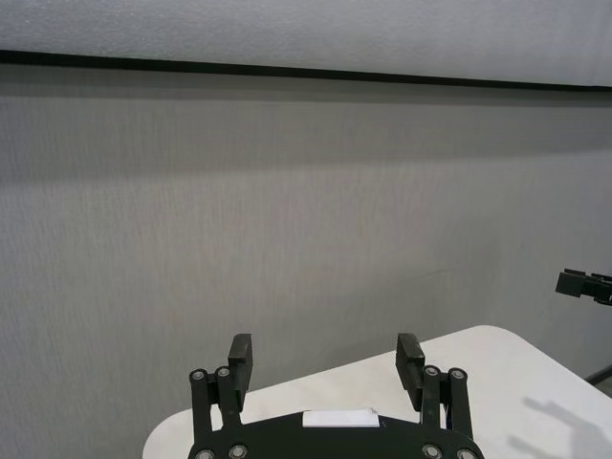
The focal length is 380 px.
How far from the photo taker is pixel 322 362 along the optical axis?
2.291 feet

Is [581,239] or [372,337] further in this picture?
[581,239]

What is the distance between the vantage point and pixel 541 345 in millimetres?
1133

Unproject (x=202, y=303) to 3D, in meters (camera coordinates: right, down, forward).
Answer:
(-0.143, 0.101, 0.538)

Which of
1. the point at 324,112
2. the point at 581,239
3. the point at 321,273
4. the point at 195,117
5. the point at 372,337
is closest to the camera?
the point at 195,117

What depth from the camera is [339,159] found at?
22.46 inches

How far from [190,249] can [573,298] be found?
1.175m

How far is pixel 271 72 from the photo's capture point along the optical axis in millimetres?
452

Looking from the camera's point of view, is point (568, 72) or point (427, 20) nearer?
point (427, 20)

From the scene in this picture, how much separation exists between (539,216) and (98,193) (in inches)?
36.35

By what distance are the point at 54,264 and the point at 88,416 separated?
0.761 ft

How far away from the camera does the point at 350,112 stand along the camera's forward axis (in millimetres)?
552

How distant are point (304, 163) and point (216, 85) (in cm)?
16.1

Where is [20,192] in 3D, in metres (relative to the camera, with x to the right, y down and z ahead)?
(-0.298, -0.043, 0.394)

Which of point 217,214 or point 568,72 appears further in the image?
point 568,72

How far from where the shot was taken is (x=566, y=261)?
3.376ft

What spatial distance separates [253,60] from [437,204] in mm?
434

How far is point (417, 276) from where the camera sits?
29.42 inches

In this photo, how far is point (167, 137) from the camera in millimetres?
444

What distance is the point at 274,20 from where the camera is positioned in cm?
44.2

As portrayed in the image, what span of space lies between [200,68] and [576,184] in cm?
94.3

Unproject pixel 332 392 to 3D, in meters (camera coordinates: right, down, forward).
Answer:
(0.041, 0.212, 0.499)

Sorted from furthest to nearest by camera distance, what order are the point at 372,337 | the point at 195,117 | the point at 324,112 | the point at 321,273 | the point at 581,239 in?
the point at 581,239, the point at 372,337, the point at 321,273, the point at 324,112, the point at 195,117
